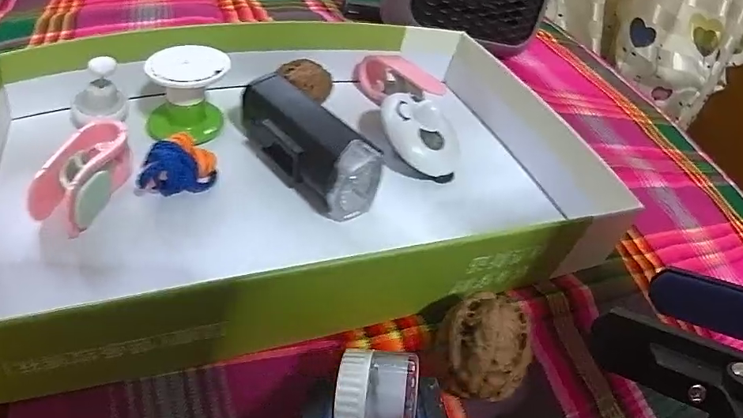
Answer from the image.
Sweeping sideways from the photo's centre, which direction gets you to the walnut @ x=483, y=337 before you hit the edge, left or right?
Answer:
right
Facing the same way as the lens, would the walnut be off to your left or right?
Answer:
right
